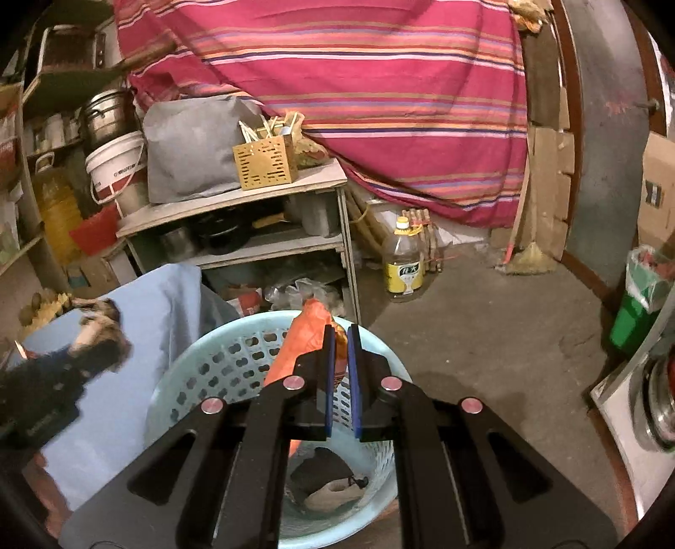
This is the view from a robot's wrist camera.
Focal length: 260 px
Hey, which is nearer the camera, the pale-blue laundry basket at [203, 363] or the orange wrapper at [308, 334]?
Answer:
The orange wrapper
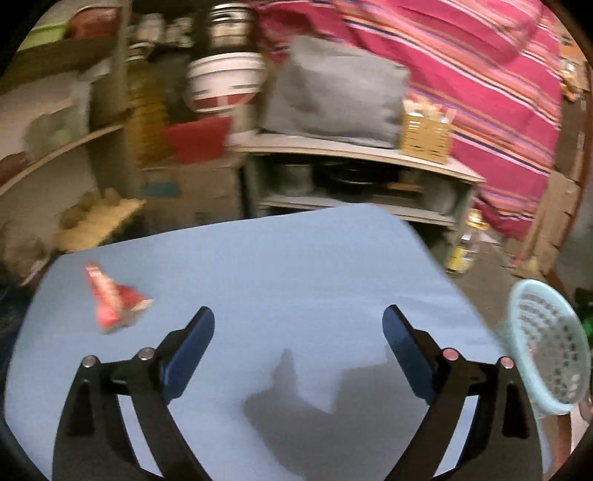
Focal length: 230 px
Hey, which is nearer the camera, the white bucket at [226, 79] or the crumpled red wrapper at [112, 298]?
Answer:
The crumpled red wrapper
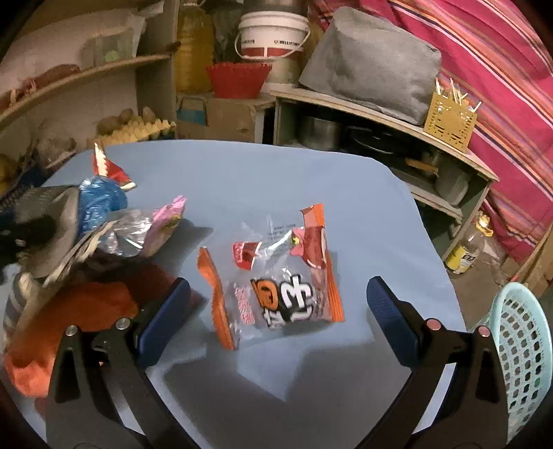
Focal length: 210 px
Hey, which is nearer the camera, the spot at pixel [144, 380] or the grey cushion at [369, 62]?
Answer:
The spot at pixel [144, 380]
